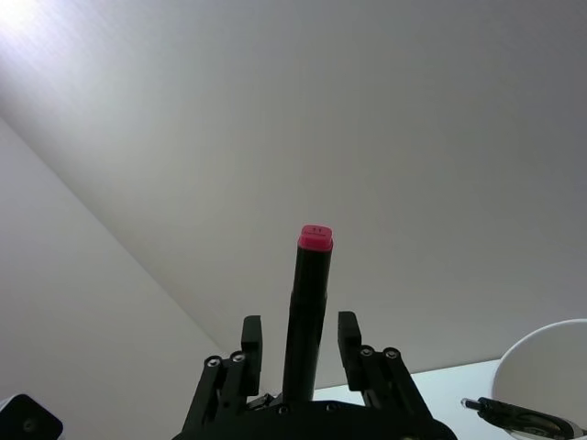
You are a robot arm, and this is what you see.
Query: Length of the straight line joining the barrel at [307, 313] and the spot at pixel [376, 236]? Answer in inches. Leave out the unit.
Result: 11.4
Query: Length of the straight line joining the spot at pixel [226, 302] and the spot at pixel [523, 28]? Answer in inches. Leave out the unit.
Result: 25.9
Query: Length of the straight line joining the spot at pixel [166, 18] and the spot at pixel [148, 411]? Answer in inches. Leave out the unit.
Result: 30.6
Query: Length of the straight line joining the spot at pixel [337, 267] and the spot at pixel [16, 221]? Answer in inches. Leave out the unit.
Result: 29.0
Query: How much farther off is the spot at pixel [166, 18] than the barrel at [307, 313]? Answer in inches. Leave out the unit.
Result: 10.3
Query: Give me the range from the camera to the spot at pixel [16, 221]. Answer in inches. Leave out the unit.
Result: 31.2
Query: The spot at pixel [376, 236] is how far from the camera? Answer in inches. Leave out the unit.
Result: 17.0
